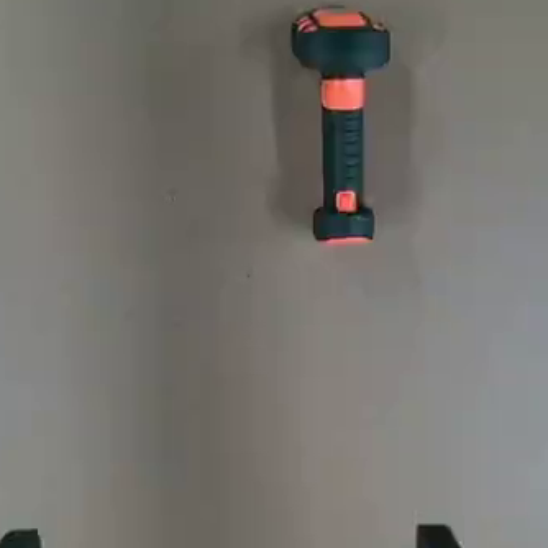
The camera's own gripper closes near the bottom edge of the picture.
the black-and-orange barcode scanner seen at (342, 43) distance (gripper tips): 39cm
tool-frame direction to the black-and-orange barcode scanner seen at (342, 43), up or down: up
